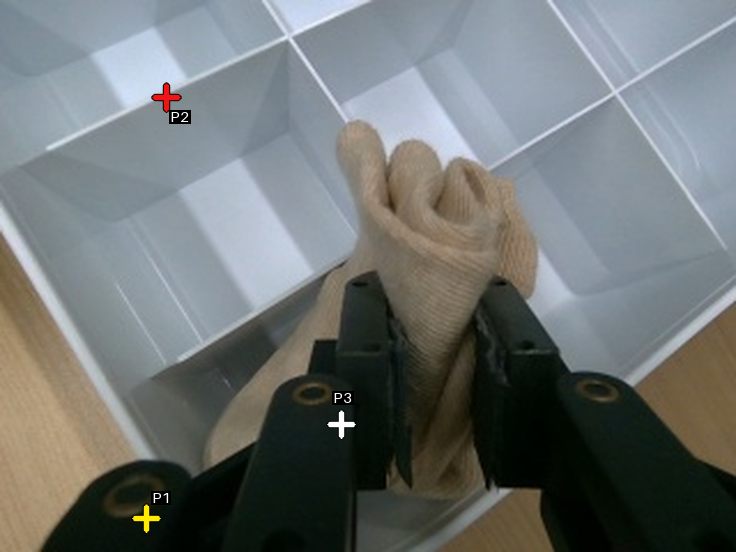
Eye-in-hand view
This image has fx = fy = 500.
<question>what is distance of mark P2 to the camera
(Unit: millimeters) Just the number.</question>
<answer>132</answer>
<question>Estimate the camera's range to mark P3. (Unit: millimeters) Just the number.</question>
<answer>61</answer>
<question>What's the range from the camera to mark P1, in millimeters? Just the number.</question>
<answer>50</answer>
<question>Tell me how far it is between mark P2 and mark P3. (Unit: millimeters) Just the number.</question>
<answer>108</answer>
